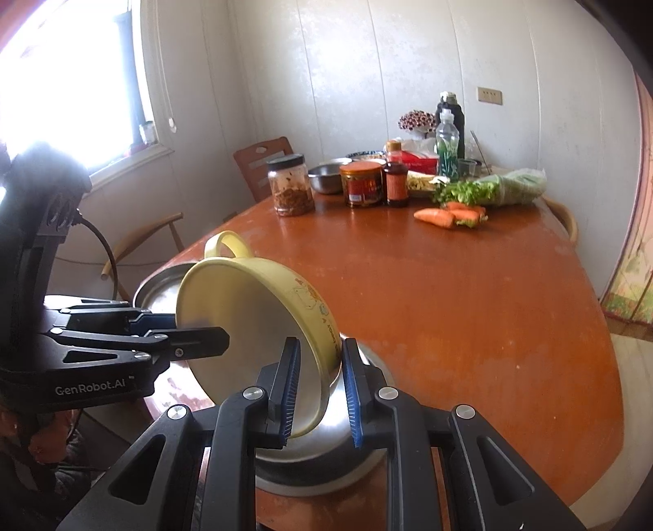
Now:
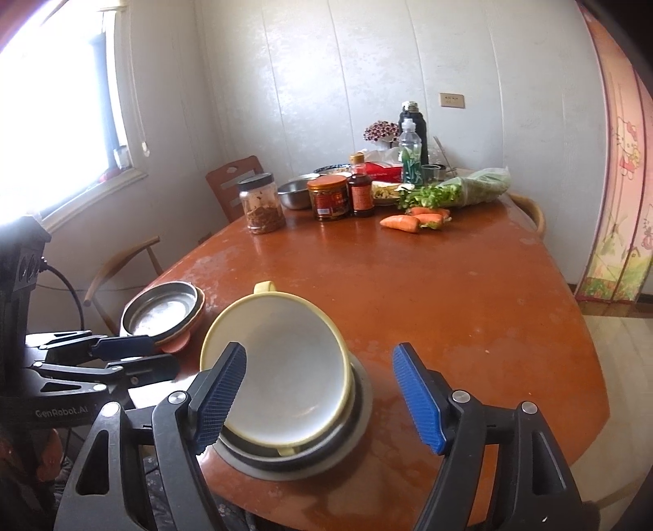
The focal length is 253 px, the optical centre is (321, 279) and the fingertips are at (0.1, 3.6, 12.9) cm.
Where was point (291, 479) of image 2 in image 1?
[300, 495]
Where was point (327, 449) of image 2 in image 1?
[341, 468]
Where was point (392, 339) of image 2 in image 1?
[421, 344]
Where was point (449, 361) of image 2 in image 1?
[479, 374]
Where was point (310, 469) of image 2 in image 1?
[323, 486]
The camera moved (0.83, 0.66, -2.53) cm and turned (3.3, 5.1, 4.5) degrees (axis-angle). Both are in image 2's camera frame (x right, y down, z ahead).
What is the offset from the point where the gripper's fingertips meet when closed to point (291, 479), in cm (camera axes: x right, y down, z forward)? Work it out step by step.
Same point in image 1: (300, 495)
Lens distortion: too large to triangulate
Estimated depth ≈ 13.0 cm
Right of the camera ≈ -2.0 cm
Down from the camera ≈ 13.5 cm
From the fingertips = (right, down, depth) - fingertips = (-2.0, 13.5, 13.0) - (0.1, 3.6, 12.9) = (-2.1, 9.9, 0.1) cm
Is that point where the fingertips would close? no
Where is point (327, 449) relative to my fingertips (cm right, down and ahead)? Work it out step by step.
Same point in image 1: (341, 468)
Lens distortion: too large to triangulate
Estimated depth ≈ 14.2 cm
Right of the camera ≈ 0.4 cm
Down from the camera ≈ 11.4 cm
From the fingertips = (right, down, depth) - fingertips = (0.4, 11.4, 14.2) - (0.1, 3.6, 12.9) = (0.3, 7.8, 1.3) cm
Is that point where the fingertips would close? no
